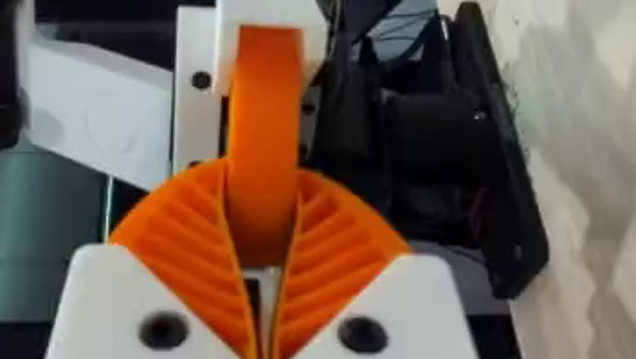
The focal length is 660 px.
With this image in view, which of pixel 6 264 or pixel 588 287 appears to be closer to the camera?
pixel 588 287

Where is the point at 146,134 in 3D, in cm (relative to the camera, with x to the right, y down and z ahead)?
(-7.9, -2.1, 29.5)

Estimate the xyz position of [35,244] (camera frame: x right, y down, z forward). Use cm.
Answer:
(-156.2, 36.1, 350.8)

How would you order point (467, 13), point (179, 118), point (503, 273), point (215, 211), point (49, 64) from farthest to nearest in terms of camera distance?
point (467, 13), point (503, 273), point (49, 64), point (179, 118), point (215, 211)

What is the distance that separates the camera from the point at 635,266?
11.81 inches

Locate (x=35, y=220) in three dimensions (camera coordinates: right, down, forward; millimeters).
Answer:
(-1588, 235, 3563)

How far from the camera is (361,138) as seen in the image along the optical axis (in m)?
0.394

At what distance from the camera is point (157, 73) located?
0.295 metres

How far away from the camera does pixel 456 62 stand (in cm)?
47.9

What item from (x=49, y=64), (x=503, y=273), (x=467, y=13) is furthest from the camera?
(x=467, y=13)

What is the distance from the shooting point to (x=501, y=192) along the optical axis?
410 mm

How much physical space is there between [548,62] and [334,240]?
0.879 ft

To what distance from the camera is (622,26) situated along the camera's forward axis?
30.2 cm

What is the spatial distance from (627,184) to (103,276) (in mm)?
247

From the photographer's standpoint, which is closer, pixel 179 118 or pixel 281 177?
pixel 281 177

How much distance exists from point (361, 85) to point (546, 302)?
16.3cm

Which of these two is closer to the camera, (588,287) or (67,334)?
(67,334)

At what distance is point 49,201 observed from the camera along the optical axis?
142.50 inches

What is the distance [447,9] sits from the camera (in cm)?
54.6

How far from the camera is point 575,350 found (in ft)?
1.160

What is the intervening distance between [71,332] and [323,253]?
55 millimetres

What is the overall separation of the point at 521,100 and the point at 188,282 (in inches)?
12.51
